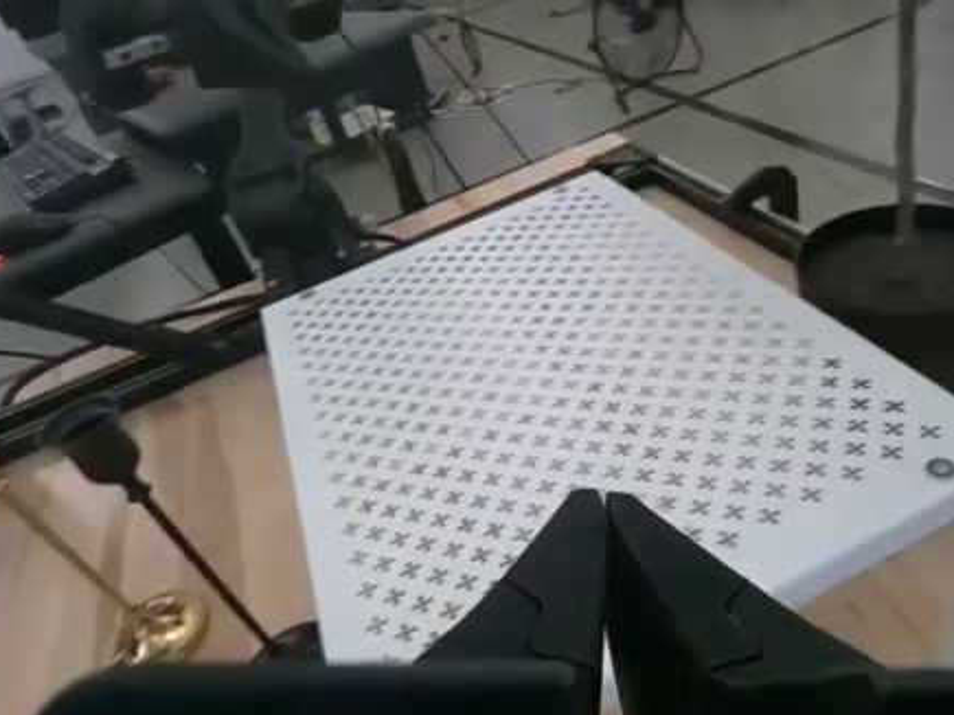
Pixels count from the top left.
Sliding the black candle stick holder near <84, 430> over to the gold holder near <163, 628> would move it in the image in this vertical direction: down.
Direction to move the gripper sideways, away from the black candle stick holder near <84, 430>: right.
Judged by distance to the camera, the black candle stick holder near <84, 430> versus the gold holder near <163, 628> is closer.
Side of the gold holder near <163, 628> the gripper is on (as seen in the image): right
